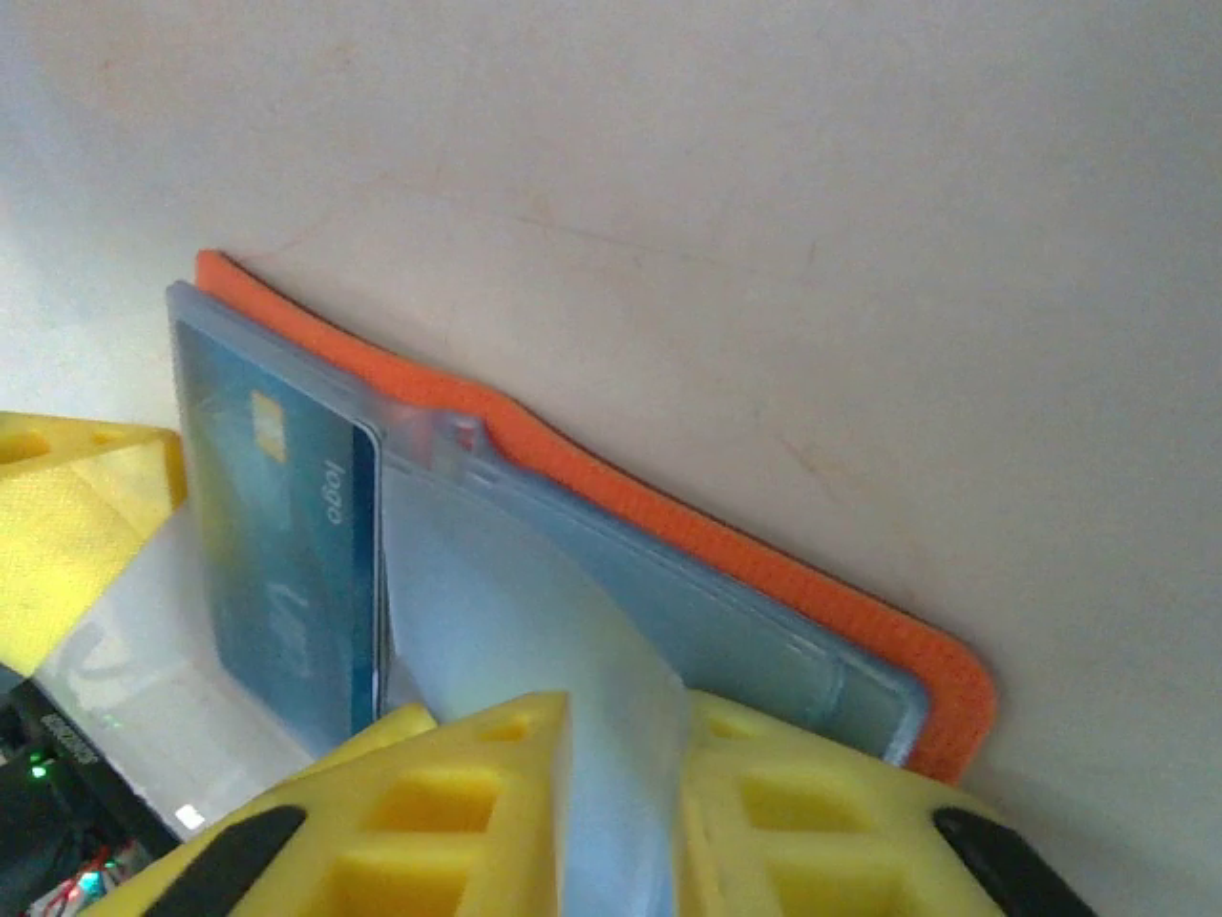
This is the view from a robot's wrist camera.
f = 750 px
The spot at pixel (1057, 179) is 0.0 cm above the table.
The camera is 7.3 cm above the table.
